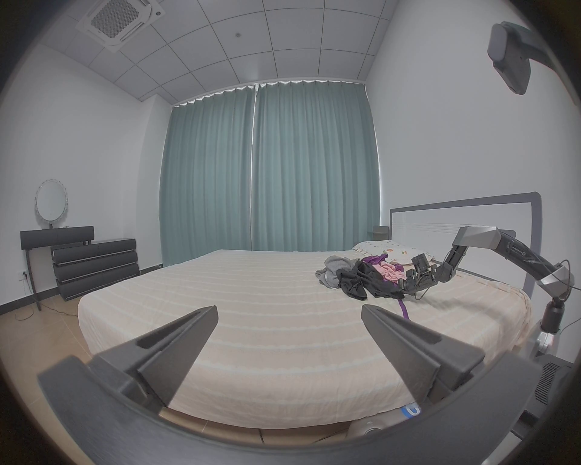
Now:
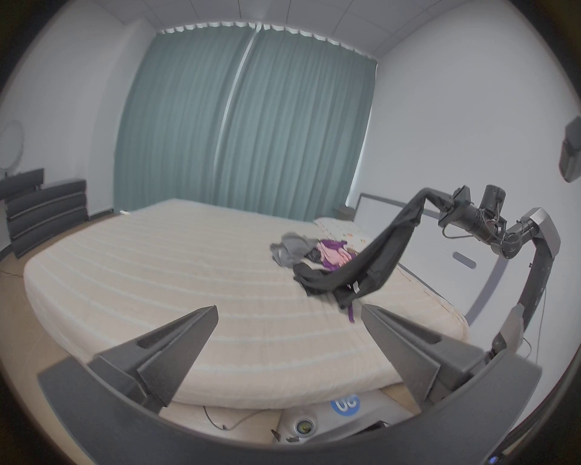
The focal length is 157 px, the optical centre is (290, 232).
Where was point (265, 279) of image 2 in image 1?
[316, 299]
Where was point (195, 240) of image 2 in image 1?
[247, 277]
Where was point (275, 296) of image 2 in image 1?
[328, 311]
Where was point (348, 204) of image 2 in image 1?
[381, 224]
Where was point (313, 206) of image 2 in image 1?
[349, 234]
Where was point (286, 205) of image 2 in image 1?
[323, 239]
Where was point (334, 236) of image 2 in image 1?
[375, 254]
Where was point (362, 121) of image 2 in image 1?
[370, 143]
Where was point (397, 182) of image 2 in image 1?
[419, 187]
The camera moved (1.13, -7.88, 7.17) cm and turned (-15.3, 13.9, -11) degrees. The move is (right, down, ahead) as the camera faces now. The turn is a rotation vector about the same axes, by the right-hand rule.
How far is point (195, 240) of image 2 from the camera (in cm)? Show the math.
Match in image 1: (247, 277)
Lens distortion: too large to triangulate
Depth ≈ 72.8 cm
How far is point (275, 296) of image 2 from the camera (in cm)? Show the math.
Match in image 1: (328, 311)
Lens distortion: too large to triangulate
Depth ≈ 50.8 cm
